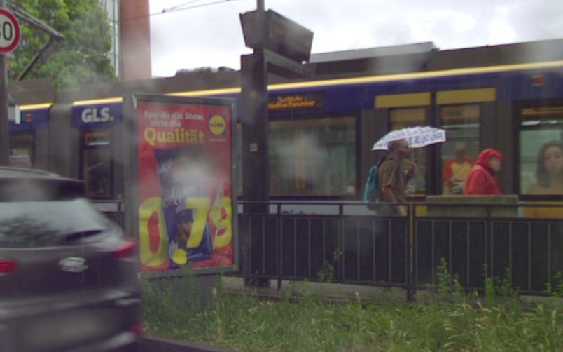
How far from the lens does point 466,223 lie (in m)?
7.40

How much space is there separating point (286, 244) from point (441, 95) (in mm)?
3463

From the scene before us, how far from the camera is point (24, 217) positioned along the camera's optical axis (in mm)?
2767

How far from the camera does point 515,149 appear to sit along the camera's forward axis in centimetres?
978

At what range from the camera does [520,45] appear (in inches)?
392

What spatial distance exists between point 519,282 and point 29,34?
21.3ft

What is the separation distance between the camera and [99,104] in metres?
11.9

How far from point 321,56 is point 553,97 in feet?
10.4

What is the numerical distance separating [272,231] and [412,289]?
1581 millimetres

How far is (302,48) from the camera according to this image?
9200 mm

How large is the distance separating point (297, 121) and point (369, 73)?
1.22 m

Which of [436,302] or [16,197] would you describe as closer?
[16,197]

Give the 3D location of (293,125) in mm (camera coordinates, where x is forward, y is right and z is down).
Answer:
(10646, 138, -724)

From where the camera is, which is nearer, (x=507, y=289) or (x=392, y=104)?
(x=507, y=289)

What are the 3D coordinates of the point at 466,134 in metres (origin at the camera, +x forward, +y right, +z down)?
(9.92, 2.37, -0.54)

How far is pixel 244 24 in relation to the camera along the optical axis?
27.3 ft

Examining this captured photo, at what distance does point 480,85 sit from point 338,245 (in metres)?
3.44

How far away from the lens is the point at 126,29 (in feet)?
23.1

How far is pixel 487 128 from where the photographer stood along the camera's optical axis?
9835 millimetres

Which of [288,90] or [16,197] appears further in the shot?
[288,90]

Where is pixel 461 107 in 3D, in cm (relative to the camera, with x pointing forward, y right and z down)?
(1003, 235, -89)

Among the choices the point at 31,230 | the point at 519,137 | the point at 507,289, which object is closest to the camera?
the point at 31,230

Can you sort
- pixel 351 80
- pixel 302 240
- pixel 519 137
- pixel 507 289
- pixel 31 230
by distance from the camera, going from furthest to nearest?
pixel 351 80
pixel 519 137
pixel 302 240
pixel 507 289
pixel 31 230
